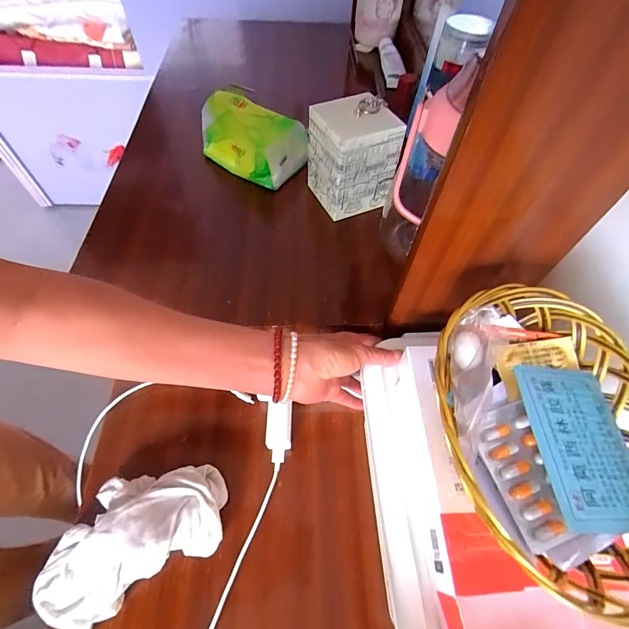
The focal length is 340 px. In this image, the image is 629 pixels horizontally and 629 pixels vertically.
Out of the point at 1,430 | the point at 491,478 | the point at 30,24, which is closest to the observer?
the point at 491,478

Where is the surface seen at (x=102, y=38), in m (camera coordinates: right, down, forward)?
(-0.576, -0.750, 0.930)

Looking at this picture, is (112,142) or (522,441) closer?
(522,441)

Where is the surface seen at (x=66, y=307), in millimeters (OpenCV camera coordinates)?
(-171, -5, 237)

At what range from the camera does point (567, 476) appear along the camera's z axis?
19.8 centimetres

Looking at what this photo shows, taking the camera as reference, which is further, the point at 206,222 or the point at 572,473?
the point at 206,222

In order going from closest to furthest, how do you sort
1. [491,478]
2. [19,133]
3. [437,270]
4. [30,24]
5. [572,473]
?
[572,473], [491,478], [437,270], [30,24], [19,133]

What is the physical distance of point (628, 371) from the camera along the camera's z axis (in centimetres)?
22.7

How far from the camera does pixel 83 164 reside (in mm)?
1186

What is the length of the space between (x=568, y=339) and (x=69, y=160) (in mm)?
1477

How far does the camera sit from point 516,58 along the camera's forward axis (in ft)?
0.50

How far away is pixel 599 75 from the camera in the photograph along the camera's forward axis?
163 mm

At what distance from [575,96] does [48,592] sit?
0.58 metres

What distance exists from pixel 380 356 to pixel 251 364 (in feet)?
0.39

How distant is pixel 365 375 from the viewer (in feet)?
1.21

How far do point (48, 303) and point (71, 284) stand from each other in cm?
2.2

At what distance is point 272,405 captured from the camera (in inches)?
18.04

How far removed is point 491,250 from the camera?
0.26m

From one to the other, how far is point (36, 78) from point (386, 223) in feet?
3.96

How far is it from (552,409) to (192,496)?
1.182 feet

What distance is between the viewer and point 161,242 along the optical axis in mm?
1419

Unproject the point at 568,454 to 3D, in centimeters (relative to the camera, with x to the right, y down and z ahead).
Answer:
(15.2, 8.4, 20.6)

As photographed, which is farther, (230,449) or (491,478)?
(230,449)
